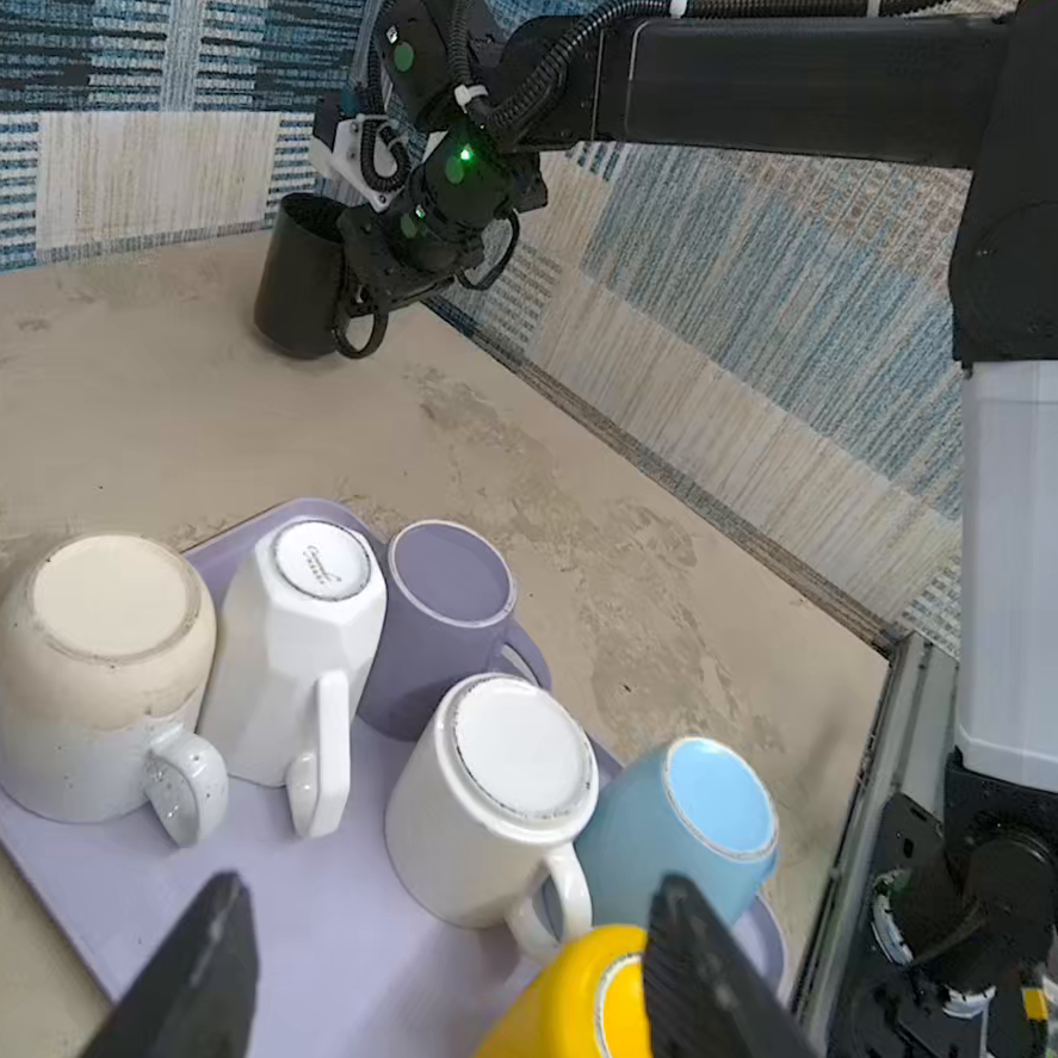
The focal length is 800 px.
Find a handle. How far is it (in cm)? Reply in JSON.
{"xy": [316, 771], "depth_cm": 38.6}
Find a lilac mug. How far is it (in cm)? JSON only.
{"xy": [451, 592], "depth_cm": 42.4}
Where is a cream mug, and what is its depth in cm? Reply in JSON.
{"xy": [110, 617], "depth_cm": 33.0}
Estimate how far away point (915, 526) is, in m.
0.69
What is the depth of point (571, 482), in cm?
70.5
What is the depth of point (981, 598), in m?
0.37
